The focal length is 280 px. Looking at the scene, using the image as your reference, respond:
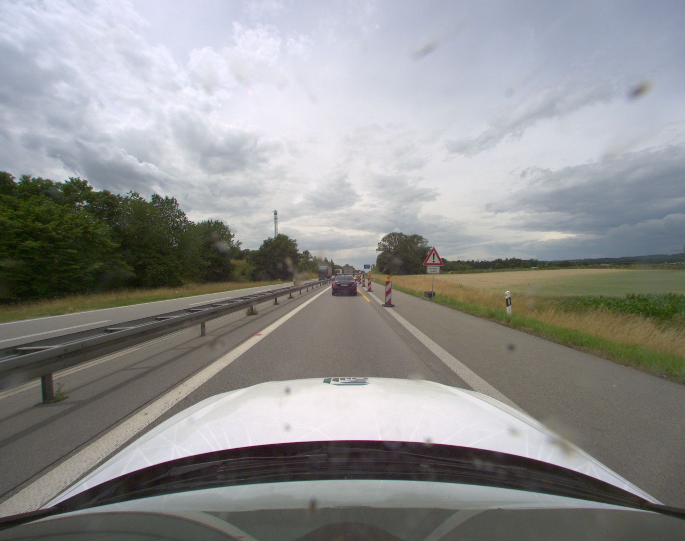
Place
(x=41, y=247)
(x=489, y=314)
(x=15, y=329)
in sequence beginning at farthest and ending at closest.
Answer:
(x=41, y=247) > (x=15, y=329) > (x=489, y=314)

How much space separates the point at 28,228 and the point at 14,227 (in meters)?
1.75

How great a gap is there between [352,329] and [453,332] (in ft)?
8.49

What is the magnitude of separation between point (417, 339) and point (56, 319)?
51.1 feet

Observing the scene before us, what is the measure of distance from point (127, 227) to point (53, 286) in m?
13.4

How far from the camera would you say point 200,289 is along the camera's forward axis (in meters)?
42.3

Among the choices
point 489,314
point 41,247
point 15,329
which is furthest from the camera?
point 41,247

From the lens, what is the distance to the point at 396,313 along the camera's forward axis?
10.5 metres

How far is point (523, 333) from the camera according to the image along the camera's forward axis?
6.85 metres

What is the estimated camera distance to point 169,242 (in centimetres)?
4392

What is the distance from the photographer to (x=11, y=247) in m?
27.4

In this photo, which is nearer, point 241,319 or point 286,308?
point 241,319

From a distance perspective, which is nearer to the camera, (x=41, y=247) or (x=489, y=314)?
(x=489, y=314)

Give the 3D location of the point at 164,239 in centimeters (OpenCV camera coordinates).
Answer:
(-2915, -495, 4521)

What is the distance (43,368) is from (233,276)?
73.9 meters

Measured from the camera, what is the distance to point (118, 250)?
38.6 metres

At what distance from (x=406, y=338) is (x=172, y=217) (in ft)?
177

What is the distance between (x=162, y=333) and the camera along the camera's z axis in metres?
5.50

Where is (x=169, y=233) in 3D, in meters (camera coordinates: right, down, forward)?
(-29.36, -6.29, 46.96)

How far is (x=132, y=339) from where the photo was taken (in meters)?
4.72

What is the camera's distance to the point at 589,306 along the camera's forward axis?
18.3 m

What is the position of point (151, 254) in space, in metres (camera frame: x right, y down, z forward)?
(-27.88, -2.25, 40.26)

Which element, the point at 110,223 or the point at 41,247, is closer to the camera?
the point at 41,247
